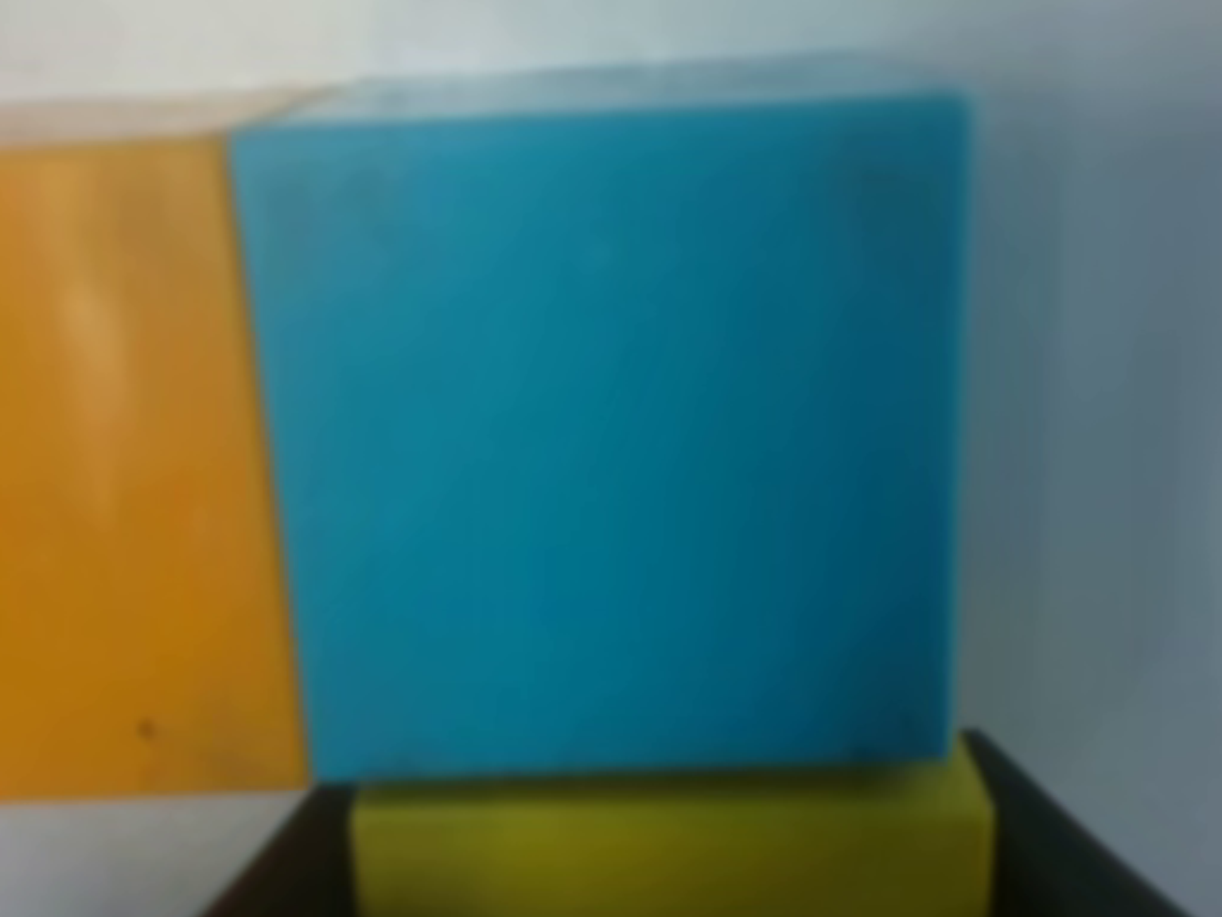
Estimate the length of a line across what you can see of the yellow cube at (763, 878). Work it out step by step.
True size ≈ 4.4 cm
Opposite edges: (354, 878), (991, 878)
Apparent size = 991 - 354 = 637 px
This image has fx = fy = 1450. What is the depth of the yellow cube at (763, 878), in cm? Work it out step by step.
Depth = focal length * true size / apparent size = 1450 * 4.4 / 637 = 10.0 cm
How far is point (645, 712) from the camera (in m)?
0.095
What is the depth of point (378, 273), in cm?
8.4
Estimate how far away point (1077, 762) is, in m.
0.150
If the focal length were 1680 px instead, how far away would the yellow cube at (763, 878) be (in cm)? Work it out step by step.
Depth = focal length * true size / apparent size = 1680 * 4.4 / 637 = 11.6 cm
